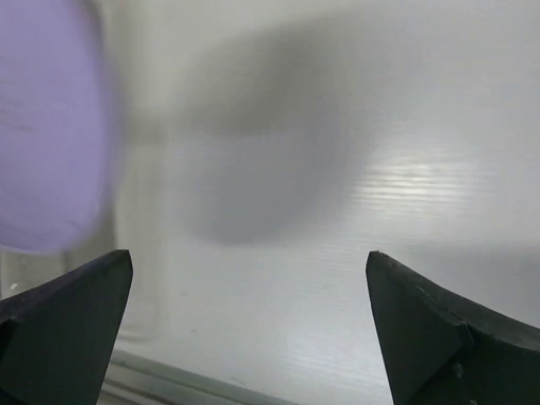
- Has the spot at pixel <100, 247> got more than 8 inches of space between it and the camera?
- Yes.
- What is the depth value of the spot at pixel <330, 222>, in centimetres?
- Approximately 34 centimetres.
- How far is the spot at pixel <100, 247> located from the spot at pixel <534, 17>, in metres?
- Roughly 0.47 metres.
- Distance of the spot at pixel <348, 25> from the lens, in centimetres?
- 34 centimetres, roughly.
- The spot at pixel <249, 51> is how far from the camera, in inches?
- Its depth is about 15 inches.
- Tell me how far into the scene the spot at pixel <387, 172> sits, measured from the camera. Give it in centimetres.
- About 32 centimetres from the camera.
